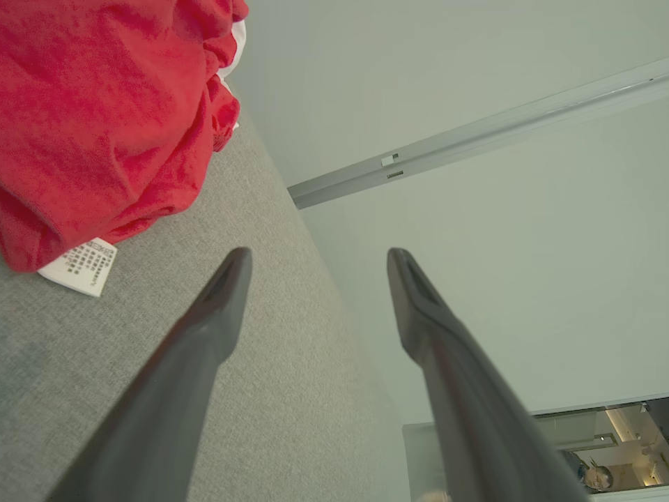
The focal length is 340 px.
Identify the one closer to the camera: pixel 226,166 or pixel 291,54.
=> Pixel 226,166
Depth estimate for pixel 635,282, please. A rough figure will do.
=> 891 millimeters
What's the depth to pixel 128,320? A rough figure will do.
=> 167 millimeters
Is it the case that pixel 26,245 is closer to the camera than pixel 318,88?
=> Yes
Please report the distance between the lens and pixel 179,238. A rough figure will do.
=> 213 millimeters
